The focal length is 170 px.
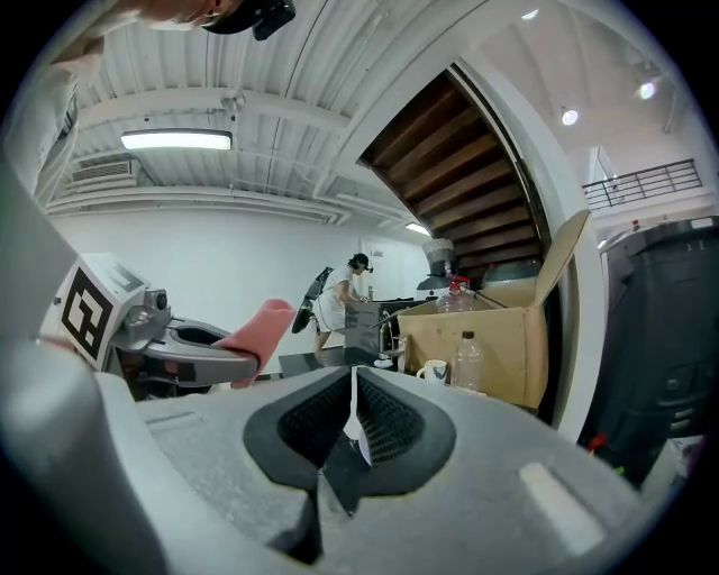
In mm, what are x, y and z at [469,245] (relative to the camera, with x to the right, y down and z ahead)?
(1606, -571, 2134)

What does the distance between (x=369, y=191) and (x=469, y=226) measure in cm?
158.1

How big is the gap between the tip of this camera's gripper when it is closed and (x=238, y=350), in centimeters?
10.9

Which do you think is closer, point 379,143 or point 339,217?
point 379,143

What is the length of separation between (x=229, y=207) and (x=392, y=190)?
232.2cm

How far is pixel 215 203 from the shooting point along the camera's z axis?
194.4 centimetres

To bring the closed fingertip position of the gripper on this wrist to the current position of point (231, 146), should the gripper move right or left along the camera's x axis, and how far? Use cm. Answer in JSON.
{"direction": "left", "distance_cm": 117.7}

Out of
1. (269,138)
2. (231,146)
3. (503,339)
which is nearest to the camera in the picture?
(503,339)

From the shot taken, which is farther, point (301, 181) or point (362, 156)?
point (301, 181)

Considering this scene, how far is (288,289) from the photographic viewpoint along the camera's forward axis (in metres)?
2.57

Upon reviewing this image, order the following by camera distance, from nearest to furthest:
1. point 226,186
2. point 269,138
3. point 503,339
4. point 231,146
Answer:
point 503,339, point 231,146, point 269,138, point 226,186

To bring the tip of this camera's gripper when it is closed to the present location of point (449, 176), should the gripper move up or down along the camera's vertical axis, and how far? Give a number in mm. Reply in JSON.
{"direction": "up", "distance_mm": 1205}

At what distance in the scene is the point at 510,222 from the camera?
146.3 cm

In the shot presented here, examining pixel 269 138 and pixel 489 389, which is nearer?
pixel 489 389

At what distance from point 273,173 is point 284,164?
0.26m

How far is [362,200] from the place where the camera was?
2.47 m

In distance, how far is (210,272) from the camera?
79.22 inches

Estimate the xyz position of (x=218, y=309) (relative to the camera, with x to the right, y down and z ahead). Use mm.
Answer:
(-1956, 341, 2027)

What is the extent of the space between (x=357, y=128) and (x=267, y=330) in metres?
1.81

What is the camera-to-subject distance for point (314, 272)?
2.81 metres

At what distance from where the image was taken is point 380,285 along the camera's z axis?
11.331 feet

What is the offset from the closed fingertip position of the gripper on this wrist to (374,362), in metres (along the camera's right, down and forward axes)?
(0.105, 0.354, 0.747)

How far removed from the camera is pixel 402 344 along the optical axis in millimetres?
680

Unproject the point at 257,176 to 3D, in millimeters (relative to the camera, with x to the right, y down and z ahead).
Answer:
(-1427, -1580, 2027)

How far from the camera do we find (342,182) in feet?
7.44

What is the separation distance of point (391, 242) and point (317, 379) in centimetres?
388.4

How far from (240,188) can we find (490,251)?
152.06 inches
